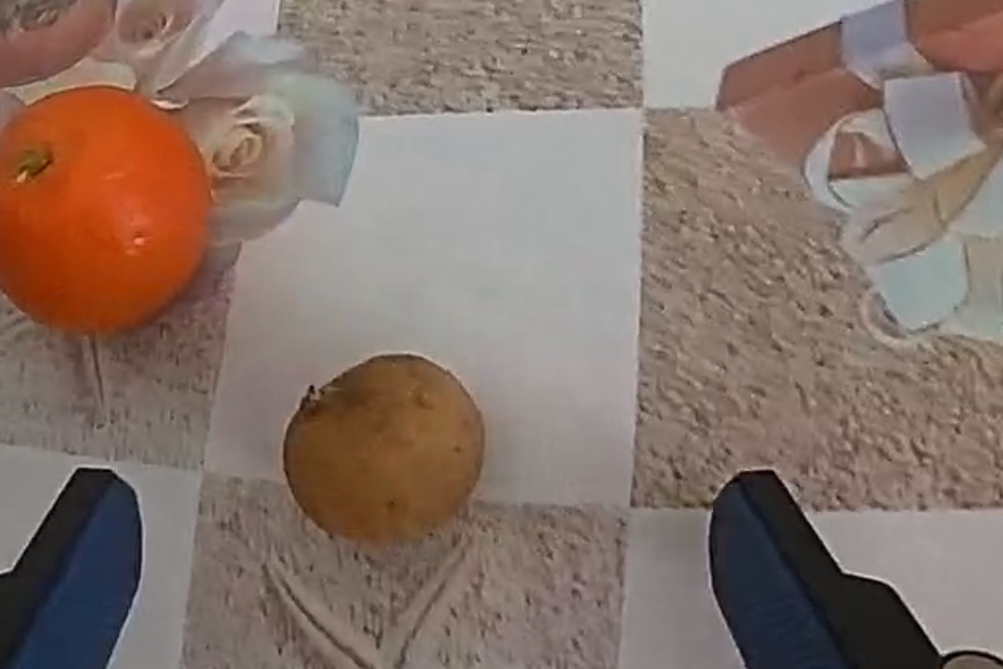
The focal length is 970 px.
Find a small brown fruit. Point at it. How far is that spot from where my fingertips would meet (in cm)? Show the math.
Where the fingertips would meet: pixel (424, 501), depth ≈ 12.9 cm
Small brown fruit: pixel (384, 447), depth ≈ 11.9 cm
Forward = object depth − fingertip depth = 11.9 − 12.9 = -1.0 cm
Right of the fingertips ≈ -0.5 cm
Down from the fingertips ≈ -1.0 cm
Straight-line distance = √(forward² + right² + down²) = √((-1.0)² + (-0.5)² + (-1.0)²) = 1.5 cm
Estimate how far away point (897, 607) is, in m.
0.079
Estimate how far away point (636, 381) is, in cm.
13.5
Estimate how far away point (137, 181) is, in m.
0.139
